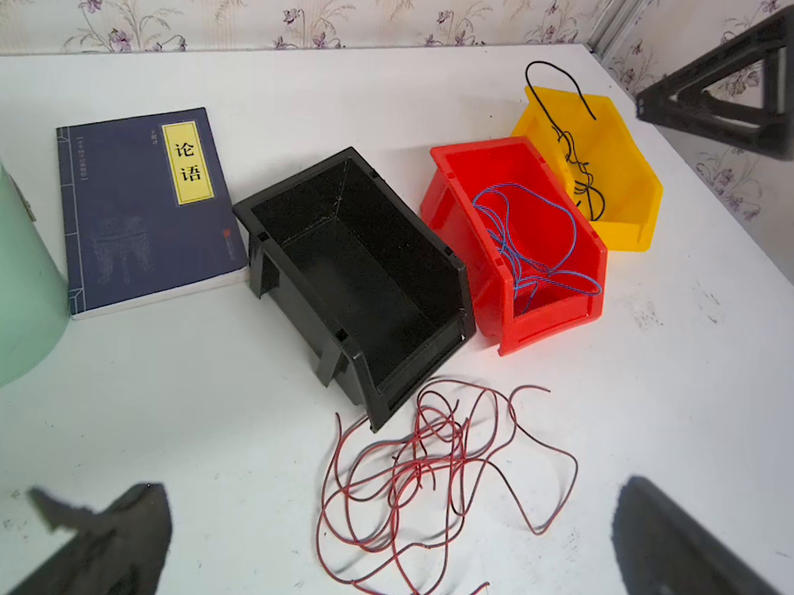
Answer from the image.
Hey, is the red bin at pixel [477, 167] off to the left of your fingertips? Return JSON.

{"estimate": false}

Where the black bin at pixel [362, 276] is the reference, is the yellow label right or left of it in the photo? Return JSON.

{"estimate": "left"}

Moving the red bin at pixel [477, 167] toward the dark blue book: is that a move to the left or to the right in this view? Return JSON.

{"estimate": "left"}

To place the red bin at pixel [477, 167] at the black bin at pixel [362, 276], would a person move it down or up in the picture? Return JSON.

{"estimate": "down"}

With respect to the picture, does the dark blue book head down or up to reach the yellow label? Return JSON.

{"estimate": "up"}

